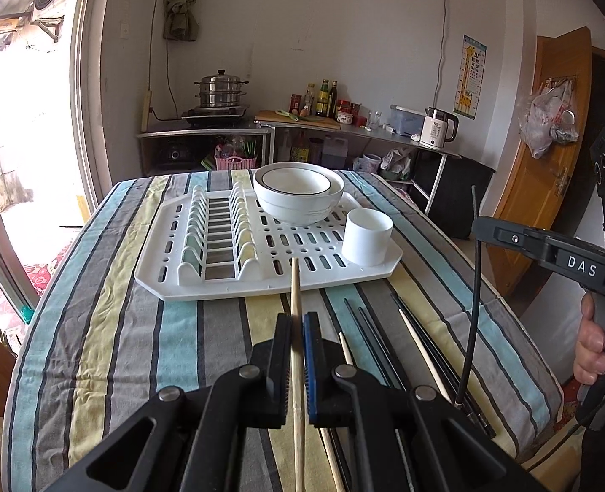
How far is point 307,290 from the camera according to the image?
32.6 centimetres

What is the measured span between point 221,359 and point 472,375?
290 mm

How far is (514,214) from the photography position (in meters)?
1.452

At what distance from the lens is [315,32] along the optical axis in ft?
3.978

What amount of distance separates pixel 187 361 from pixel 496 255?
84.42 inches

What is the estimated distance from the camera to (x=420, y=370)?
0.794 feet

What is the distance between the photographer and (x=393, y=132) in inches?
57.19

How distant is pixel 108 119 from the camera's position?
80.3 cm

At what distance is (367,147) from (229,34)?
1204 mm

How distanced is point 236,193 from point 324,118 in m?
1.135

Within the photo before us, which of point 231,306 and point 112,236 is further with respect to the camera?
point 112,236

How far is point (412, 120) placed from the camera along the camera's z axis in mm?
1367

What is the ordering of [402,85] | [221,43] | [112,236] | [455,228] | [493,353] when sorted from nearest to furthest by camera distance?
[493,353] → [112,236] → [221,43] → [402,85] → [455,228]

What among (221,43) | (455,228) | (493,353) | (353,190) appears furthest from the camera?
(455,228)

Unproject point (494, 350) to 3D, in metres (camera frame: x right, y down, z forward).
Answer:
(0.267, 0.141, 0.263)

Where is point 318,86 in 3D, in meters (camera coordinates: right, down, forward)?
(0.111, -1.015, 1.425)

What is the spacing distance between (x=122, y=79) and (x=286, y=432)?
1.382m

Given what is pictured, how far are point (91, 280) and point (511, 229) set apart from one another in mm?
473

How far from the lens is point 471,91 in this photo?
139.5 cm

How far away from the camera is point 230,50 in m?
1.241

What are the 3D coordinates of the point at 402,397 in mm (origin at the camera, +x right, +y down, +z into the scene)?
(32, 47, 67)

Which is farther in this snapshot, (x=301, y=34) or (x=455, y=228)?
(x=455, y=228)

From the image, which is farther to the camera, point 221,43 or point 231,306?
point 221,43
